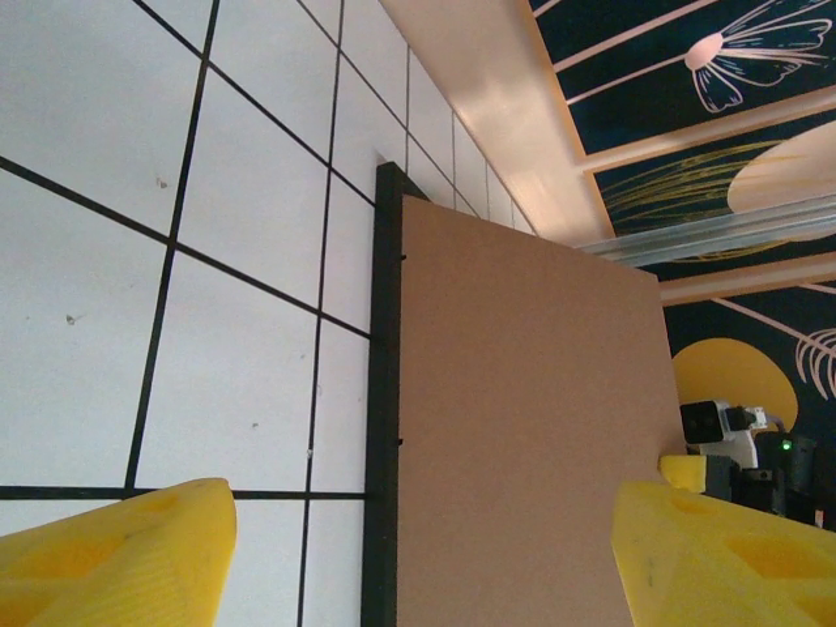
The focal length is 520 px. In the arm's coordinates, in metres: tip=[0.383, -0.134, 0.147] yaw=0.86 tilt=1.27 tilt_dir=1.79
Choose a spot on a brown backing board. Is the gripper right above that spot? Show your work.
Brown backing board: pixel (538, 391)
Going straight down, the gripper lands at: (13, 516)
Gap right in the picture ≈ 0.300 m
Gap up in the picture ≈ 0.102 m
Picture right, in the arm's axes = (cos(yaw), sin(yaw)) = (cos(0.86), sin(0.86)) = (0.652, 0.758)
Picture up, in the arm's axes = (-sin(yaw), cos(yaw)) = (-0.758, 0.652)
Move = gap right × picture right + gap up × picture up = 0.300 × (0.652, 0.758) + 0.102 × (-0.758, 0.652) = (0.118, 0.294) m
Target = tip + move = (0.383, -0.134) + (0.118, 0.294) = (0.501, 0.160) m
Length of the move = √(0.118² + 0.294²) = 0.317 m
Lined up (within 0.02 m)? 0.317 ≥ 0.02, so no
